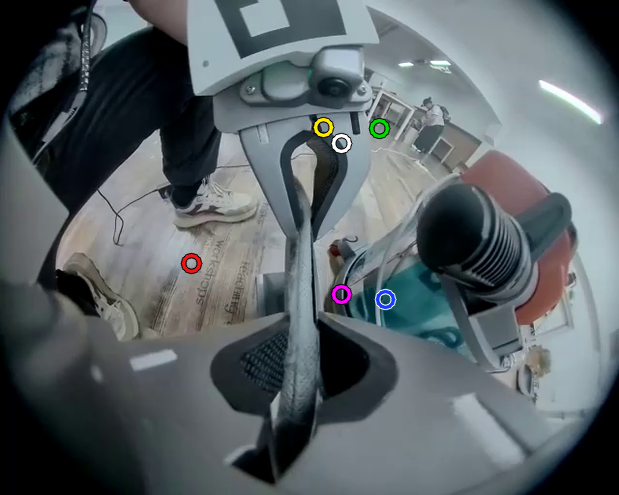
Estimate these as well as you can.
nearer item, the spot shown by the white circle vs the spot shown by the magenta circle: The spot shown by the white circle
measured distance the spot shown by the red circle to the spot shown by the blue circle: 483 mm
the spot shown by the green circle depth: 2752 mm
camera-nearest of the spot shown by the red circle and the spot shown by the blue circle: The spot shown by the blue circle
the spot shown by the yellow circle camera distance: 87 mm
